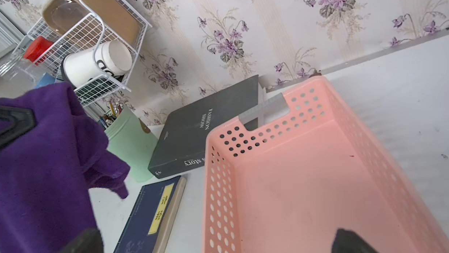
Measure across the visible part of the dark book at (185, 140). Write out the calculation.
Physical span ~ 27.6 cm
Edge pixels: (154, 175), (238, 82)
Span in the image = sqrt((238 - 154)**2 + (175 - 82)**2) = 125 px
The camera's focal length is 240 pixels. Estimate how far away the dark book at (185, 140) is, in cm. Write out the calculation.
Depth = focal length * physical span / span in the image = 240 * 27.6 / 125 = 53.0 cm
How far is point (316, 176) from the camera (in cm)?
35.2
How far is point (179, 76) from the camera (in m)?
0.673
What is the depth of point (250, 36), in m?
0.547
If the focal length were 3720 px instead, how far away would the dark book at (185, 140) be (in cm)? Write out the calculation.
Depth = focal length * physical span / span in the image = 3720 * 27.6 / 125 = 821.4 cm
